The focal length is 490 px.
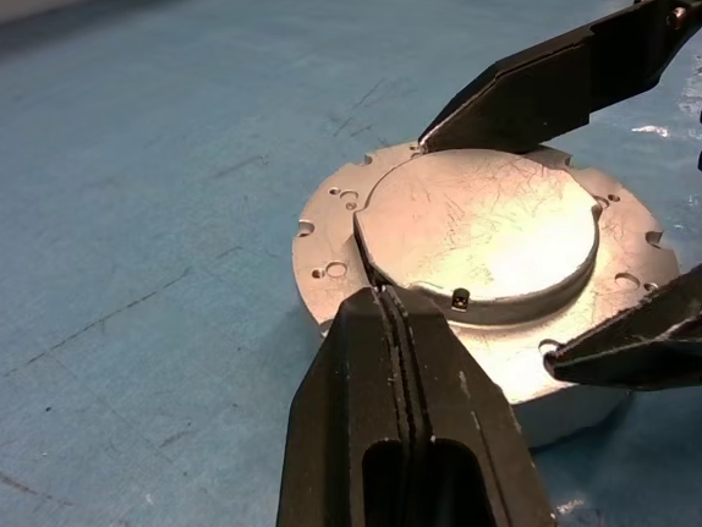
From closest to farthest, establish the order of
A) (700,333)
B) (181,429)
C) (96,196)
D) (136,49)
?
1. (700,333)
2. (181,429)
3. (96,196)
4. (136,49)

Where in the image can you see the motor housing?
(325, 309)

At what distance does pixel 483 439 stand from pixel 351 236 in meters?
0.07

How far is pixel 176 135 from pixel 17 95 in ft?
0.47

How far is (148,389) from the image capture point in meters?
0.14

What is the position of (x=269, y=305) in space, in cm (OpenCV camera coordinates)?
(-2.6, 1.4, 15.7)

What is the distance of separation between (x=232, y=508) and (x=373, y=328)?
0.07 meters

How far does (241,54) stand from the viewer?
1.072ft

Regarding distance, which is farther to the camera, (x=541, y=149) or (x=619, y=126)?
(x=619, y=126)

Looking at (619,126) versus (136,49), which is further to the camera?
(136,49)

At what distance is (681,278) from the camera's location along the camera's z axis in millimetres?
88

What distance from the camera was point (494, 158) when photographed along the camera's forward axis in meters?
0.13

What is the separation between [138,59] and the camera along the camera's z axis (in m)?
0.33

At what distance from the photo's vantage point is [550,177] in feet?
0.41

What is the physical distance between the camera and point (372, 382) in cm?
6.6

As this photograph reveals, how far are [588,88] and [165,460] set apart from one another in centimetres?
15.0

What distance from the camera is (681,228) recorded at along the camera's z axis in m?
0.17

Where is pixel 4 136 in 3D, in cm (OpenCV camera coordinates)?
(-19.4, -7.1, 26.0)
